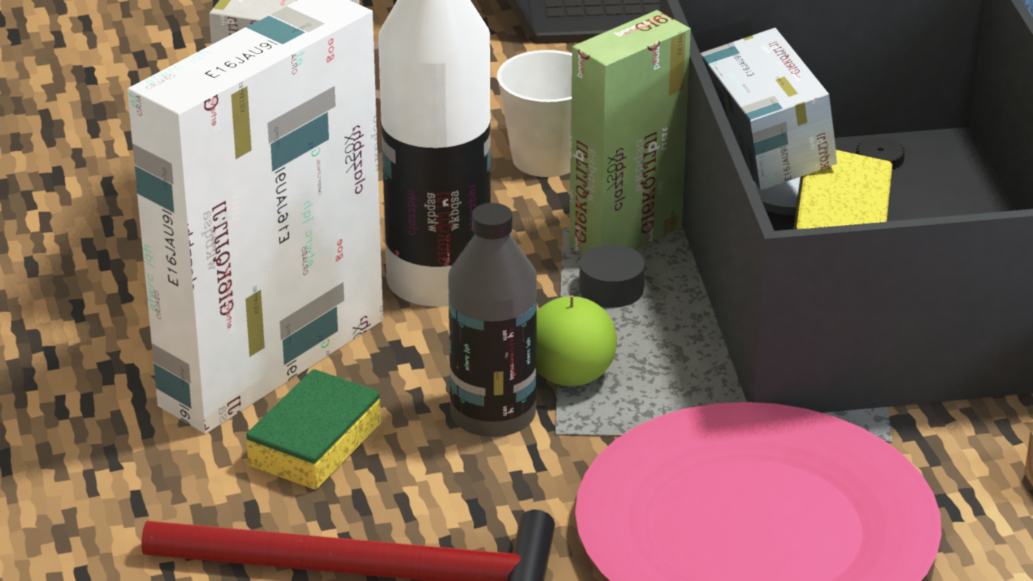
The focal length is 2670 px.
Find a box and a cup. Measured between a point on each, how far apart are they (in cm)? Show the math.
Box: pixel (773, 108), depth: about 221.4 cm
Cup: pixel (538, 110), depth: about 231.9 cm
Difference in the image plane: about 19.4 cm
Depth difference = 231.9 - 221.4 = 10.5 cm
Straight-line distance = sqrt(difference in the image plane^2 + depth difference^2) = sqrt(19.4^2 + 10.5^2) = 22.1 cm
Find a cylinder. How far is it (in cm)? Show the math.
Location: (612, 276)
Edges: (579, 276), (643, 276)
Span in pixels = 643 - 579 = 64 px
True span: about 5.3 cm
Distance = focal length * true span / span in pixels = 2670 * 5.3 / 64 = 221.1 cm
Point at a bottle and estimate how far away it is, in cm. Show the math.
Location: (492, 329)
Edges: (448, 319), (536, 319)
Span in pixels = 536 - 448 = 88 px
True span: about 6.6 cm
Distance = focal length * true span / span in pixels = 2670 * 6.6 / 88 = 200.2 cm
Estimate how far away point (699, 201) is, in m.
2.217
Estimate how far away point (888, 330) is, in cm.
205.1
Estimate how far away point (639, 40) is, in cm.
217.1
